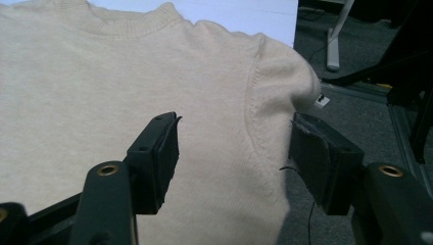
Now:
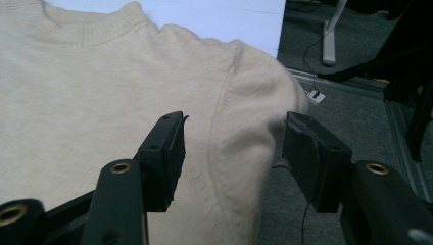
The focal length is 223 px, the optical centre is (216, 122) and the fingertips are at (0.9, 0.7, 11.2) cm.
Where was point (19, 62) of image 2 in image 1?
[77, 50]
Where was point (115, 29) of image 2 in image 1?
[154, 24]
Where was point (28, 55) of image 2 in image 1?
[84, 44]
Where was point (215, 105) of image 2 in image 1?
[247, 83]
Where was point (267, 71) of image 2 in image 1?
[286, 58]
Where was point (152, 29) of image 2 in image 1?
[187, 24]
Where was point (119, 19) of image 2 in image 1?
[157, 17]
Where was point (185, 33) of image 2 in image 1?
[216, 27]
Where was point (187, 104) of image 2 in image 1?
[223, 82]
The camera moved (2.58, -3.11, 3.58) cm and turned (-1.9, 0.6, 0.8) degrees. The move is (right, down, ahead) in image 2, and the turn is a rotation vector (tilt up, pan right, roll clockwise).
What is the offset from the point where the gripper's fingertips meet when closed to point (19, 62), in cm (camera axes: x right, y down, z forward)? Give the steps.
Same point in image 1: (77, 50)
Lens distortion: small
With the camera's turn undone = (77, 50) rotated by (1.9, -0.6, -0.8) degrees = (71, 43)
Disparity in x = 71 − 19 = 52 px
Pixels from centre = 71 − 216 = -145 px
Depth = (focal length × move right − pixels from centre × move ahead) ÷ disparity = (223 × 2.58 − (-145) × 3.58) ÷ 52 = (575.34 − (-519.1)) ÷ 52 = 1094.44 ÷ 52 = 21.0 cm
Right of the camera ≈ -18.7 cm
Down from the camera ≈ -5.7 cm
From the fingertips = (right, down, depth) − fingertips = (-18.7, -5.7, 21.0) − (0.9, 0.7, 11.2) = (-19.6, -6.4, 9.8) cm
If I closed now, would that point be between the fingertips? no
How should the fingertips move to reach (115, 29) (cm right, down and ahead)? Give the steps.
Same point in image 1: (154, 24)
Lens distortion: small
With the camera's turn undone = (154, 24) rotated by (1.9, -0.6, -0.8) degrees = (149, 16)
Disparity in x = 149 − 115 = 34 px
Pixels from centre = 149 − 216 = -67 px
Depth = (focal length × move right − pixels from centre × move ahead) ÷ disparity = (223 × 2.58 − (-67) × 3.58) ÷ 34 = (575.34 − (-239.86)) ÷ 34 = 815.2 ÷ 34 = 24.0 cm
Right of the camera ≈ -10.9 cm
Down from the camera ≈ -10.2 cm
From the fingertips = (right, down, depth) − fingertips = (-10.9, -10.2, 24.0) − (0.9, 0.7, 11.2) = (-11.8, -10.9, 12.8) cm
If I closed now, would that point be between the fingertips? no
